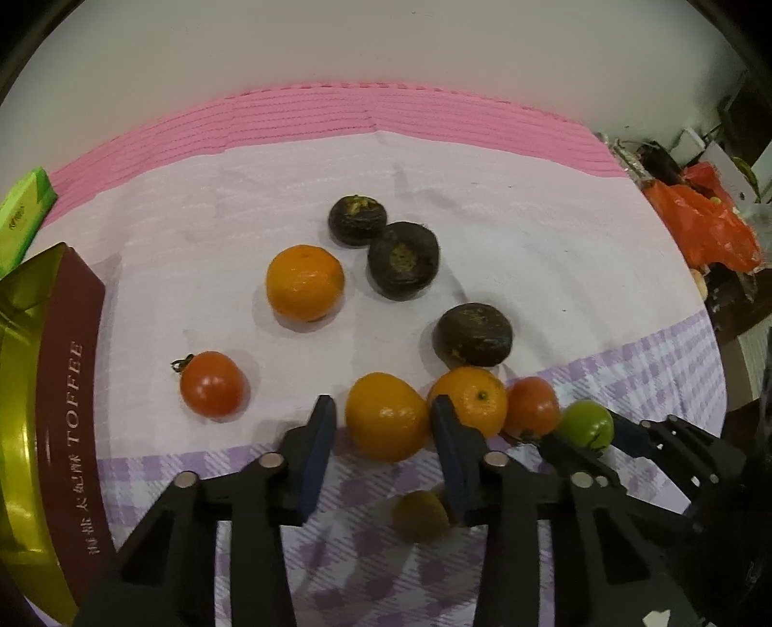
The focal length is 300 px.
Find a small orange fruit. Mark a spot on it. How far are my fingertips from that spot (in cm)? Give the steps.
Where the fingertips would meet: pixel (383, 405), depth ~ 13.1 cm
Small orange fruit: pixel (304, 277), depth ~ 13.3 cm
Forward = object depth - fingertip depth = 13.3 - 13.1 = 0.2 cm
Right of the fingertips ~ -3.7 cm
Down from the fingertips ~ -5.8 cm
Distance = sqrt(forward**2 + right**2 + down**2) = sqrt(0.2**2 + (-3.7)**2 + (-5.8)**2) = 6.9 cm
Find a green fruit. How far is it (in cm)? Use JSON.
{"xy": [419, 517], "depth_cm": 10.7}
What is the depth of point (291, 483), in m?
0.069
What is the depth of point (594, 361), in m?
0.178
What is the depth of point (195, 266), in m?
0.158
